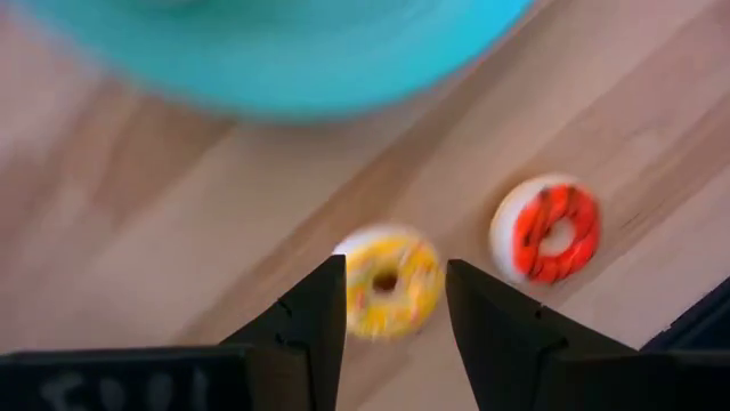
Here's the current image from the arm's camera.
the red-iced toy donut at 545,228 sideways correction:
6cm to the right.
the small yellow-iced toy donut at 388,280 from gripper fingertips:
4cm.
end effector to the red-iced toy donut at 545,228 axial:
4cm.
